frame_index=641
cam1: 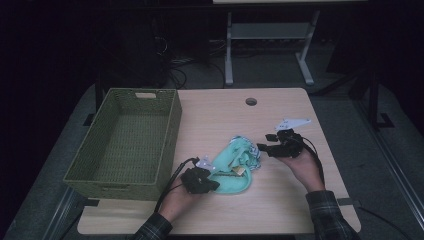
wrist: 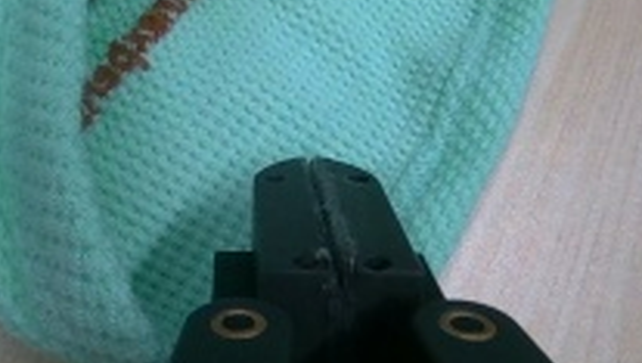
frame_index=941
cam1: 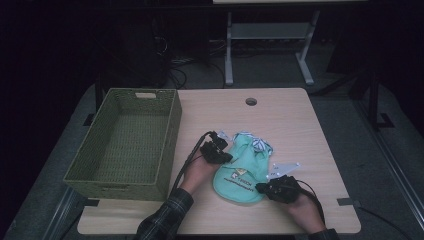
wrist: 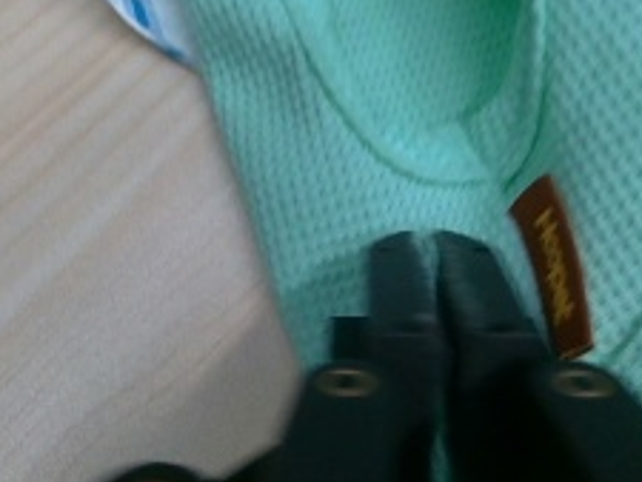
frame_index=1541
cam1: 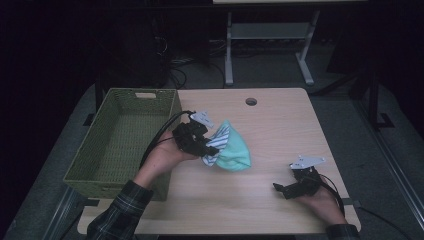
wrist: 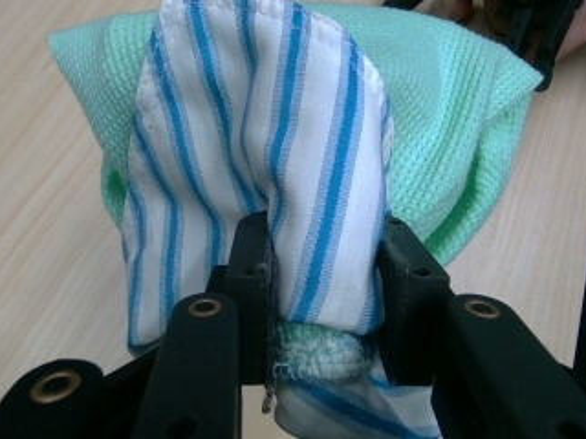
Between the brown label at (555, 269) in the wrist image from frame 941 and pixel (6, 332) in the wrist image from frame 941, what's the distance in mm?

95

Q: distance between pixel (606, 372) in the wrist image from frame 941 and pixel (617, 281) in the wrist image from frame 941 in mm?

27

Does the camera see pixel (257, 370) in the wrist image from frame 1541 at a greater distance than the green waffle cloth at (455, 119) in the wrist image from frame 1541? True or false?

False

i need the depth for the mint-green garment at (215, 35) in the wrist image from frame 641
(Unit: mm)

103

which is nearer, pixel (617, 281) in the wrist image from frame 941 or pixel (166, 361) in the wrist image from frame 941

pixel (617, 281) in the wrist image from frame 941

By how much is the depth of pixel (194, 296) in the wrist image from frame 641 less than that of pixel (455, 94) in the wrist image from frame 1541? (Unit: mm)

20

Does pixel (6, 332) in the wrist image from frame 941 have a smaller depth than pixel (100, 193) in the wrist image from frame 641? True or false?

False

